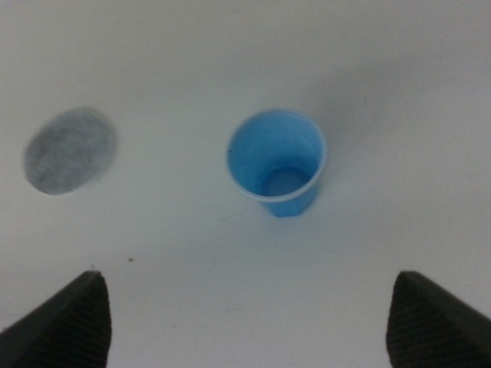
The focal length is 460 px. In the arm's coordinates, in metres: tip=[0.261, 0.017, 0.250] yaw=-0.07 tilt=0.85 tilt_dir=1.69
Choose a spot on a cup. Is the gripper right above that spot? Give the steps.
Cup: pixel (277, 164)
Where the gripper would land: below the image
Offset right in the image ≈ -0.009 m
Offset up in the image ≈ 0.166 m
Image right, in the arm's axes = (cos(yaw), sin(yaw)) = (cos(-0.07), sin(-0.07)) = (0.998, -0.070)
Image up, in the arm's axes = (-sin(yaw), cos(yaw)) = (0.070, 0.998)
Move = offset right × image right + offset up × image up = -0.009 × (0.998, -0.070) + 0.166 × (0.070, 0.998) = (0.003, 0.166) m
Target = tip + move = (0.261, 0.017) + (0.003, 0.166) = (0.264, 0.183) m
Length of the move = √(0.003² + 0.166²) = 0.166 m
Lined up (within 0.02 m)? 0.166 ≥ 0.02, so no
